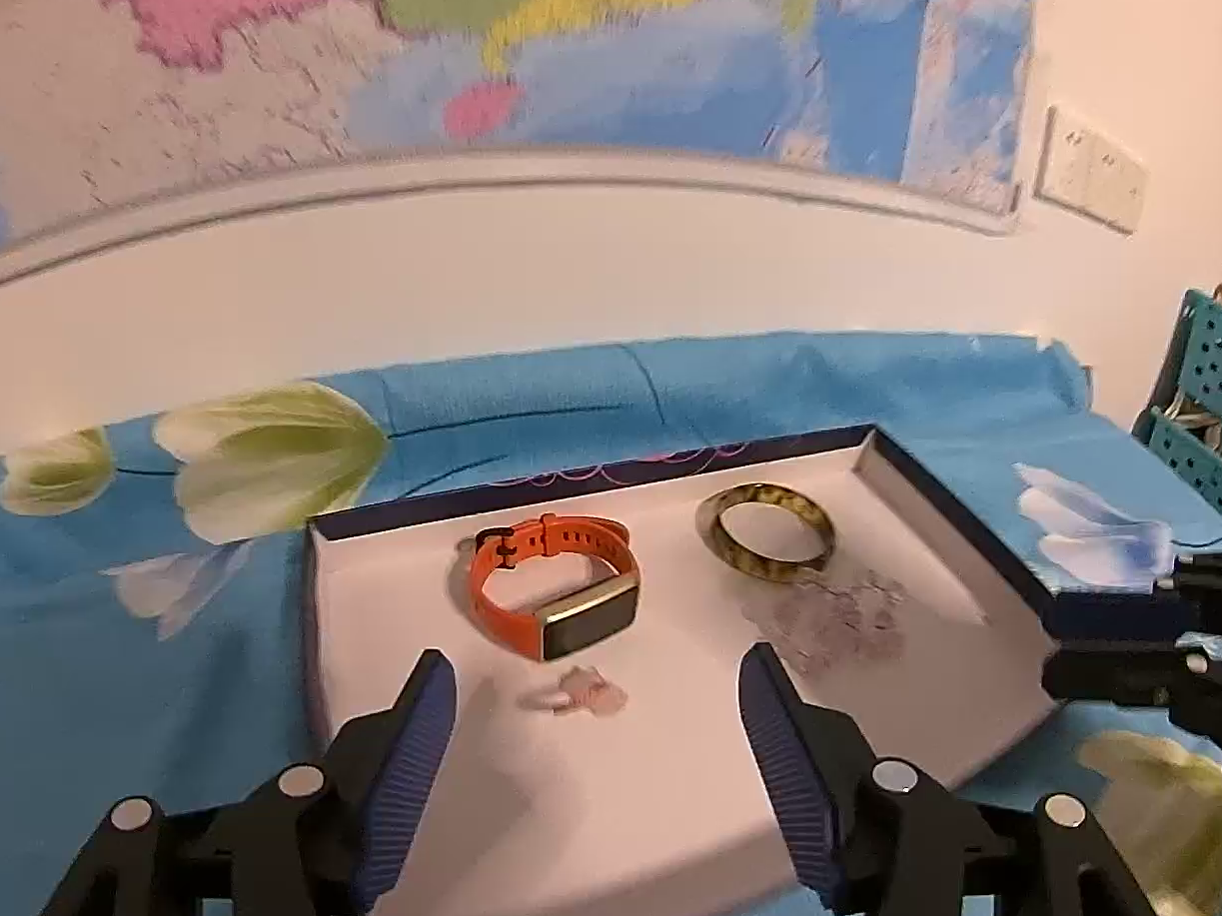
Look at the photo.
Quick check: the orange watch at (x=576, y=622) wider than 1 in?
Yes
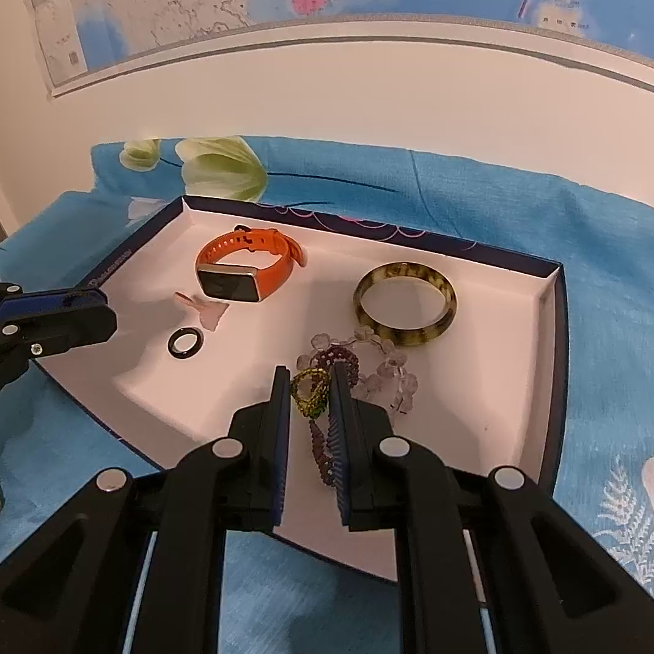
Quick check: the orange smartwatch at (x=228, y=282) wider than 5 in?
No
